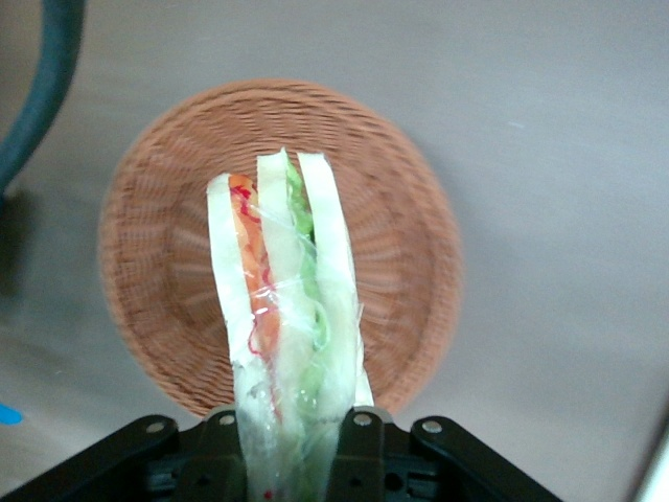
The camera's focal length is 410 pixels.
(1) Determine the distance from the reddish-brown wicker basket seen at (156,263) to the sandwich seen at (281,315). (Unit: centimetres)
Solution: 28.5 centimetres
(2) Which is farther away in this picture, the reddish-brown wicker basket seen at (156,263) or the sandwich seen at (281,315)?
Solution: the reddish-brown wicker basket
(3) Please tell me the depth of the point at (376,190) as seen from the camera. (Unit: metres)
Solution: 0.330 metres
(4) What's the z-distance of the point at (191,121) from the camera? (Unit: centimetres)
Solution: 31.0 centimetres
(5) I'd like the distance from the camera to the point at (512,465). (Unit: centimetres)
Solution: 9.6 centimetres
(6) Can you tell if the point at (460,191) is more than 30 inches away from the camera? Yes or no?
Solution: no
